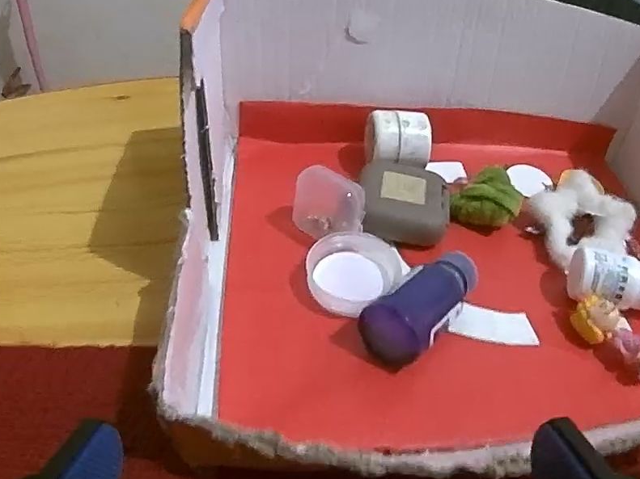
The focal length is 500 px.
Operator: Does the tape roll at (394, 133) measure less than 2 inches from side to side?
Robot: yes
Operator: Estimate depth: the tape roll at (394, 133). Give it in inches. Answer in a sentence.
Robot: From the viewpoint of this photo, the tape roll at (394, 133) is 9.9 inches away.
